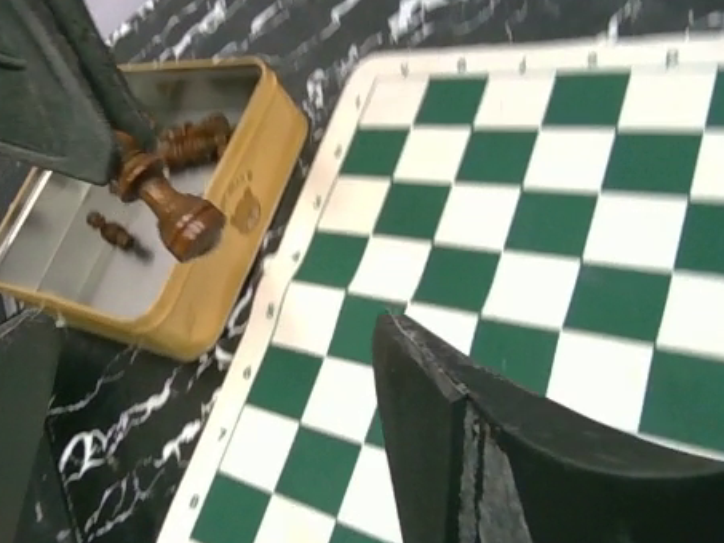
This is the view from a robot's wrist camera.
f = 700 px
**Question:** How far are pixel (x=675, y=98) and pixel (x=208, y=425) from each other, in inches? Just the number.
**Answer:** 11.4

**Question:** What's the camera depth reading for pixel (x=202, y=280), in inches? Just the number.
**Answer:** 15.1

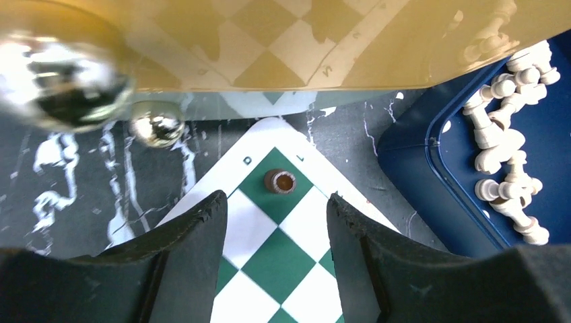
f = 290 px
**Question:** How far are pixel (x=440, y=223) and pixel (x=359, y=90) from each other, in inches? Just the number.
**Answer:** 5.4

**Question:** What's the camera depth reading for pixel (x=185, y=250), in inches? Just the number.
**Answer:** 3.3

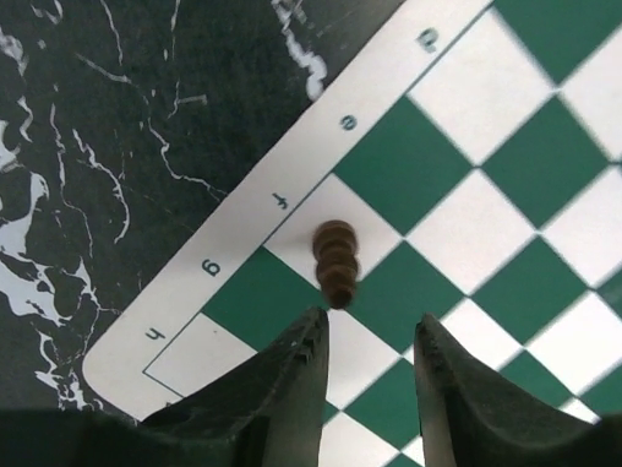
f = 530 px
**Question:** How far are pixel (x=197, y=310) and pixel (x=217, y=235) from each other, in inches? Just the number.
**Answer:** 1.3

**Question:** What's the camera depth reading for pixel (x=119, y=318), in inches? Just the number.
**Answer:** 8.2

